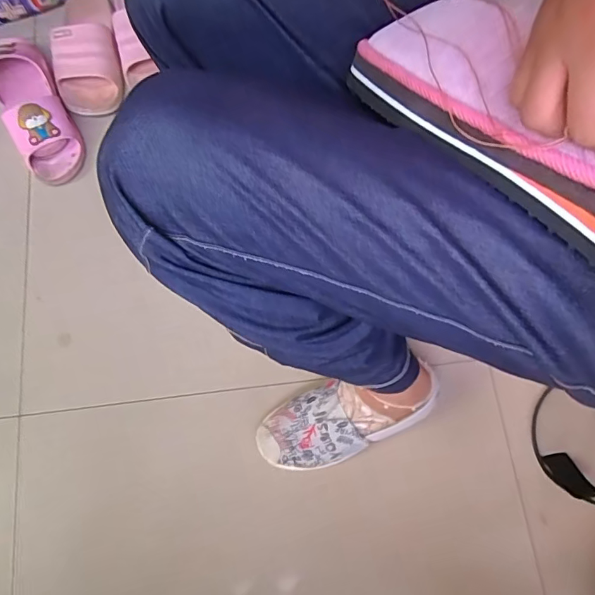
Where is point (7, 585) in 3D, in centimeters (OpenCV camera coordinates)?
(-34.2, 34.0, 51.6)

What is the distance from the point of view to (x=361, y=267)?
0.233 meters

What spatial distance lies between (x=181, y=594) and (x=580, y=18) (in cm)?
62.4

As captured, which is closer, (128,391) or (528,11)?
(528,11)

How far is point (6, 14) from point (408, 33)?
31.72 inches

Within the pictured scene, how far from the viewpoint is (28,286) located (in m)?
0.621

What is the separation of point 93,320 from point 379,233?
515 mm

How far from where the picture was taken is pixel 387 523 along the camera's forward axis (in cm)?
57.9

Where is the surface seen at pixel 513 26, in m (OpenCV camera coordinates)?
(0.109, -0.136, 0.236)

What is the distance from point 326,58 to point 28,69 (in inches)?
23.06

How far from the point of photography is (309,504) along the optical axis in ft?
1.906

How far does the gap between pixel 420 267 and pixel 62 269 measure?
1.878 ft

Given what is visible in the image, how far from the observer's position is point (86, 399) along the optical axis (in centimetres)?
57.1

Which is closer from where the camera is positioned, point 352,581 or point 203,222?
point 203,222

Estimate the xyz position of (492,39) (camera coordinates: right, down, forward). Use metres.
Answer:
(0.100, -0.132, 0.241)

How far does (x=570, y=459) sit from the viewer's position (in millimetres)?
562

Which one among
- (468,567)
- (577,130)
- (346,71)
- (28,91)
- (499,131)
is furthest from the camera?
(28,91)

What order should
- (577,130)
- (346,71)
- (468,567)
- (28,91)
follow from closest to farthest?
(577,130)
(346,71)
(468,567)
(28,91)

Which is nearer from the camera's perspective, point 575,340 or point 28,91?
point 575,340

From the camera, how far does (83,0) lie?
0.771 m

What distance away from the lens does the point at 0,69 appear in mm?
676

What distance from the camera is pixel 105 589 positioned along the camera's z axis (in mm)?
520

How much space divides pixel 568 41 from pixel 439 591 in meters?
0.586
